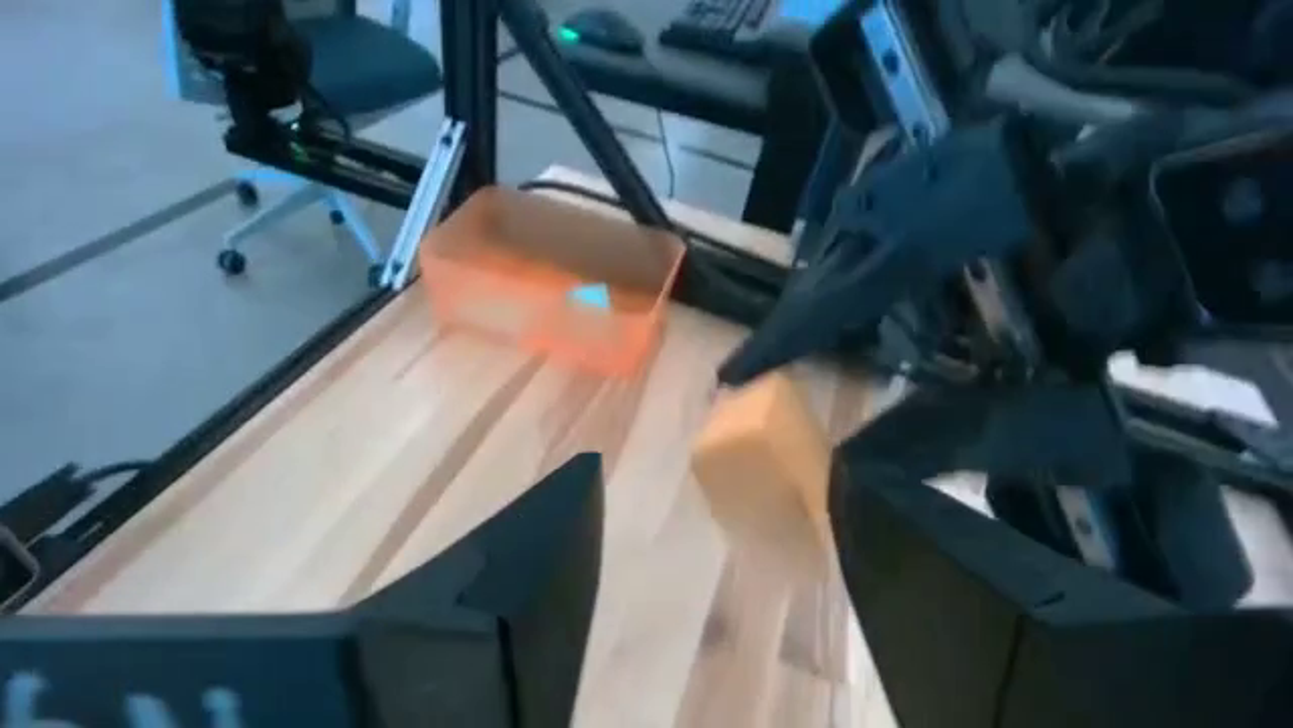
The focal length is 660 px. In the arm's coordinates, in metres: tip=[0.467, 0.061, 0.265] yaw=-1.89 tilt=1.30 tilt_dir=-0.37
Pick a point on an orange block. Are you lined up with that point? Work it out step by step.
Orange block: at (760, 453)
Spot straight below the gripper: below the image
Offset right in the image ≈ 0.011 m
Offset up in the image ≈ 0.014 m
Image right, in the arm's axes = (cos(yaw), sin(yaw)) = (cos(-1.89), sin(-1.89)) = (-0.314, -0.949)
Image up, in the arm's axes = (-sin(yaw), cos(yaw)) = (0.949, -0.314)
Move = offset right × image right + offset up × image up = 0.011 × (-0.314, -0.949) + 0.014 × (0.949, -0.314) = (0.010, -0.015) m
Target = tip + move = (0.467, 0.061) + (0.010, -0.015) = (0.477, 0.046) m
Distance to move = √(0.010² + (-0.015)²) = 0.018 m
Lined up (within 0.02 m)? 0.018 < 0.02, so yes
